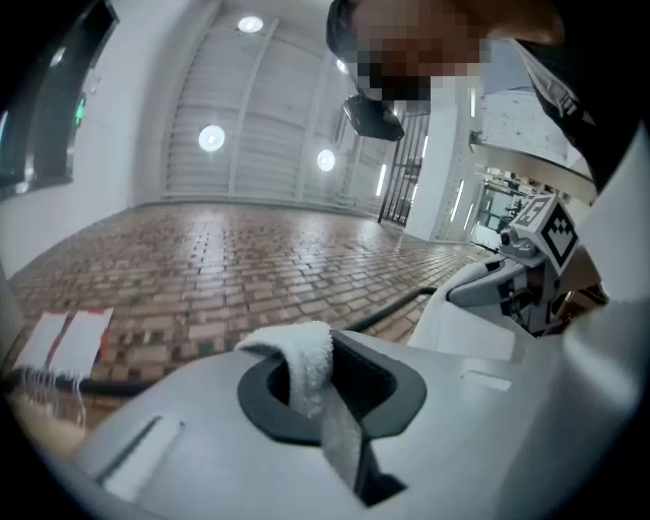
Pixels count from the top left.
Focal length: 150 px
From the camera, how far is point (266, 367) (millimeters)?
62
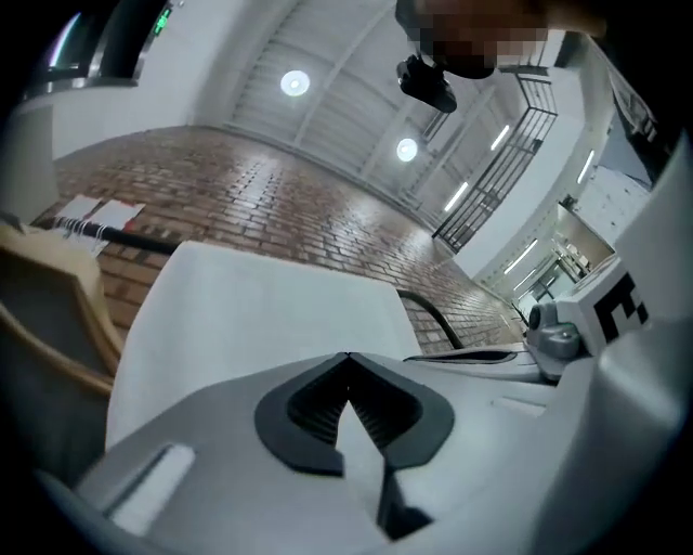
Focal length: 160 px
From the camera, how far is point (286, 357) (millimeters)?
168
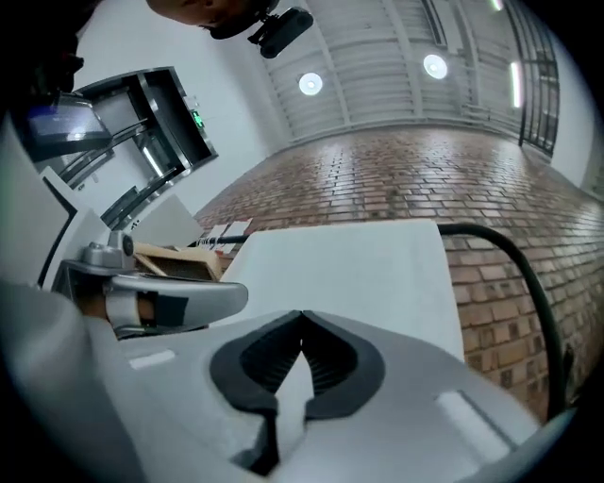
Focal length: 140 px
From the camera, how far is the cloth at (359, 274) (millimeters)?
196
